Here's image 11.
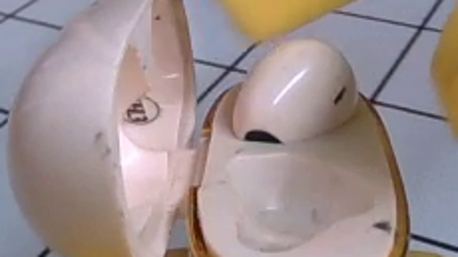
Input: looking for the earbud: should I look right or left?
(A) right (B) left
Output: A
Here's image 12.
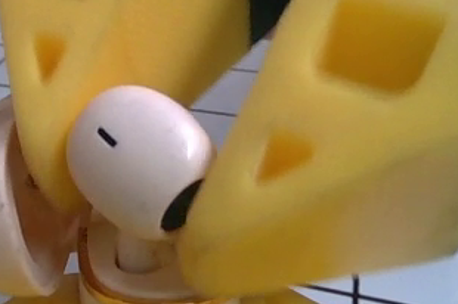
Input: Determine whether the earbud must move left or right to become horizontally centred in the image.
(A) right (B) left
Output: A
